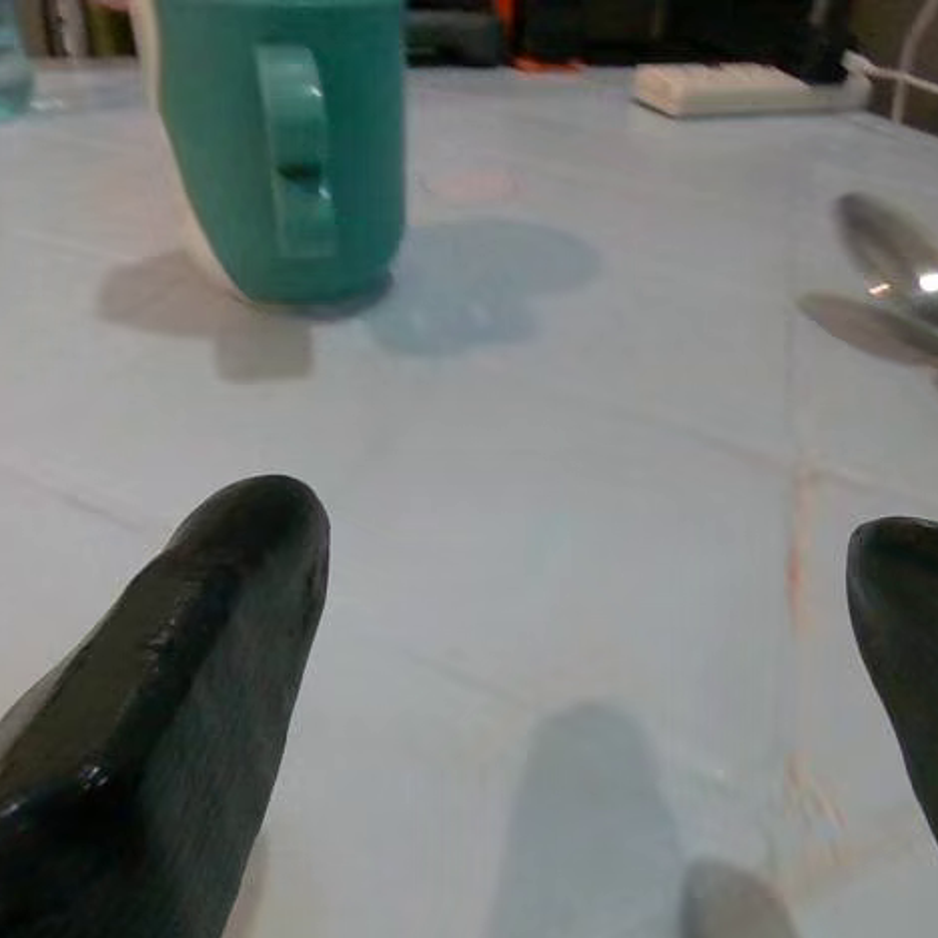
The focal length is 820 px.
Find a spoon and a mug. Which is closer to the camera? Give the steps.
Spoon: at (908, 269), depth ≈ 28.4 cm
Mug: at (275, 95), depth ≈ 21.5 cm
Comparison: 21.5 < 28.4
Closer: mug
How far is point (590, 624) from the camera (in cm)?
17.3
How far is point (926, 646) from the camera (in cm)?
8.3
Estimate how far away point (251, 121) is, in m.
0.22
